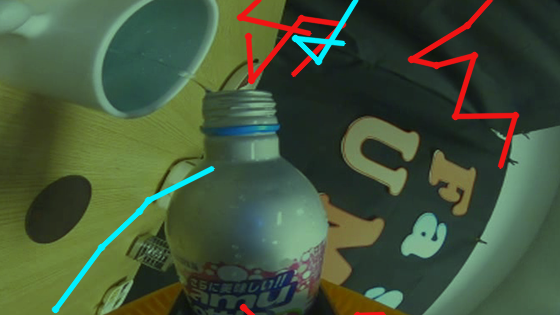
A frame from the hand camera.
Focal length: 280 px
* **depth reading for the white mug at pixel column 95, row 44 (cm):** 7
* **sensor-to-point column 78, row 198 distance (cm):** 27
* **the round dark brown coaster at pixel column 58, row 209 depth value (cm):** 23
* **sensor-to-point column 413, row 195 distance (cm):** 87
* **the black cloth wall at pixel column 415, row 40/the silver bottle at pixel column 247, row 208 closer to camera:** silver bottle
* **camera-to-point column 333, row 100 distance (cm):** 86
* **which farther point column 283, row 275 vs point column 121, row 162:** point column 121, row 162
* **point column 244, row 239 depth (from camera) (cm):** 8
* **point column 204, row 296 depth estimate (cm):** 9
